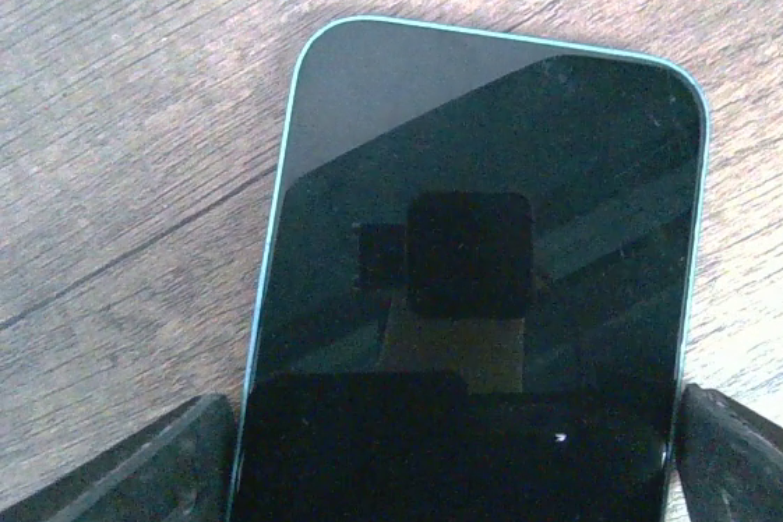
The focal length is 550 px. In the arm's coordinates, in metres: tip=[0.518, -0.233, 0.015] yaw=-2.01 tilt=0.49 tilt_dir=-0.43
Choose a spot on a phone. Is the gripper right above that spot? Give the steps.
Phone: at (464, 376)
Going straight down, the gripper lands at: (455, 425)
Offset right in the picture ≈ 0.002 m
Offset up in the picture ≈ 0.010 m
Picture right, in the arm's axes = (cos(yaw), sin(yaw)) = (cos(-2.01), sin(-2.01)) = (-0.425, -0.905)
Picture up, in the arm's axes = (-sin(yaw), cos(yaw)) = (0.905, -0.425)
Move = offset right × picture right + offset up × picture up = 0.002 × (-0.425, -0.905) + 0.010 × (0.905, -0.425) = (0.008, -0.006) m
Target = tip + move = (0.518, -0.233) + (0.008, -0.006) = (0.526, -0.239) m
Length of the move = √(0.008² + (-0.006)²) = 0.010 m
Lined up (within 0.02 m)? 0.010 < 0.02, so yes
